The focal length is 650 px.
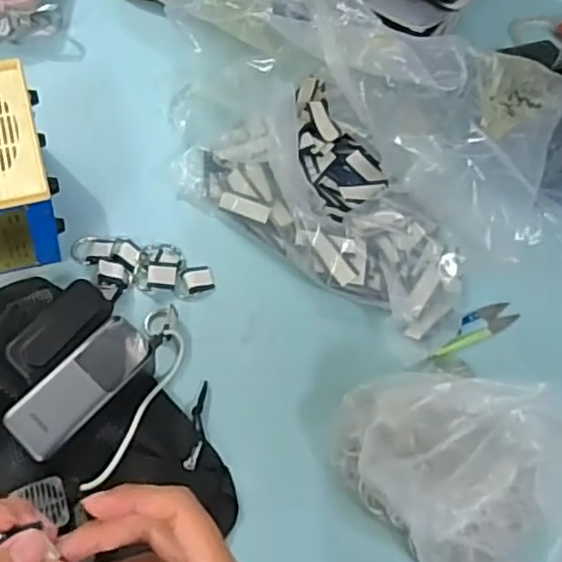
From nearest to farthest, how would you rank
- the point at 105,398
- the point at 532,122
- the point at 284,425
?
the point at 105,398
the point at 284,425
the point at 532,122

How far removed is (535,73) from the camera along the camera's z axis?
0.725 m

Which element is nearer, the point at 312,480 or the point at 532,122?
the point at 312,480

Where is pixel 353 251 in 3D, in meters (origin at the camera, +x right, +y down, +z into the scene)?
(0.071, -0.032, 0.664)

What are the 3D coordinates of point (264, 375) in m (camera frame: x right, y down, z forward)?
(-0.018, 0.087, 0.634)

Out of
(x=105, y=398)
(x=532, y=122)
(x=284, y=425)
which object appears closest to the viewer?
(x=105, y=398)

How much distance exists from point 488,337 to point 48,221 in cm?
45.4

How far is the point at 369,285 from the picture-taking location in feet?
2.189

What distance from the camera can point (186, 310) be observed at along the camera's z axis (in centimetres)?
65.2

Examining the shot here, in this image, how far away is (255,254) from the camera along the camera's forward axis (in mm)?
690

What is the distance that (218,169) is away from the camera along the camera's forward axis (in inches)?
27.89

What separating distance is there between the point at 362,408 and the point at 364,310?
0.111 metres

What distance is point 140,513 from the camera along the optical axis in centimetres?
32.1

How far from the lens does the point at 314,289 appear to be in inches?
27.00

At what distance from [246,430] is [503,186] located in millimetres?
336

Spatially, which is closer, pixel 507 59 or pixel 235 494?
pixel 235 494

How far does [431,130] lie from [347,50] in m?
0.132

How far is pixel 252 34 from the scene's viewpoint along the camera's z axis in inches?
27.86

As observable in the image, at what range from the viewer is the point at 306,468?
1.929ft

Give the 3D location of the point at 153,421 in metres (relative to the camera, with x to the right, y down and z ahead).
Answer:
(-0.110, 0.118, 0.568)

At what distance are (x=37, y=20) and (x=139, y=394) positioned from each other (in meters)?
0.526

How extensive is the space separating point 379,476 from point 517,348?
250mm

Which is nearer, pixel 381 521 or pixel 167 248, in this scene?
pixel 381 521
